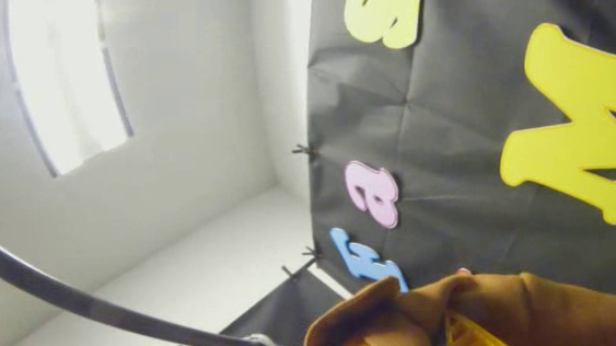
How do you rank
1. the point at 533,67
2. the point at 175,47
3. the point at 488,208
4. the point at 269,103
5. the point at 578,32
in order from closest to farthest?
the point at 578,32 < the point at 533,67 < the point at 488,208 < the point at 175,47 < the point at 269,103

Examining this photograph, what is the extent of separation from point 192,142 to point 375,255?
1650mm

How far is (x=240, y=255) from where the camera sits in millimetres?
2449

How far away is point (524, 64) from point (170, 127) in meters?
2.11

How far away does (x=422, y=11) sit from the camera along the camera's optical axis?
2.206ft

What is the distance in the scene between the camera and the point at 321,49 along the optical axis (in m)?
1.04

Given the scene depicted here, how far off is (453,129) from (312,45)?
0.60 metres

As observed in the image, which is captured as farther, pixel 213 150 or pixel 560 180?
pixel 213 150

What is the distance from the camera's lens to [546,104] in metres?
0.49

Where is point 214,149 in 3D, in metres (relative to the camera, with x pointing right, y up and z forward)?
(-0.670, 0.180, 2.461)

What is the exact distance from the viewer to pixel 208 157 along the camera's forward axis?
2459 millimetres

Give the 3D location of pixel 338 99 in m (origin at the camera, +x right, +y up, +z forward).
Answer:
(0.085, 0.250, 1.046)

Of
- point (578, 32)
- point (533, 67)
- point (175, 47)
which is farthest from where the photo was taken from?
point (175, 47)

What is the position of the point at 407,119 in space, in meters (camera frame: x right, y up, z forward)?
(0.238, 0.147, 0.826)

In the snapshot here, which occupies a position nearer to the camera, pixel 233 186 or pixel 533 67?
pixel 533 67

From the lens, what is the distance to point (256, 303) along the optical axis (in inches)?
57.51

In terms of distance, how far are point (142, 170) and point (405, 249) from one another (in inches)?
73.40

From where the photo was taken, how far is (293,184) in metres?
2.60

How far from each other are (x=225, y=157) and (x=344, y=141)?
1615 millimetres

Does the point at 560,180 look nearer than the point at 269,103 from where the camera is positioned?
Yes

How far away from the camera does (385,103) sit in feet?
2.88

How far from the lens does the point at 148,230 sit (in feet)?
7.92

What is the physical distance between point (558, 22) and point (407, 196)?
622mm
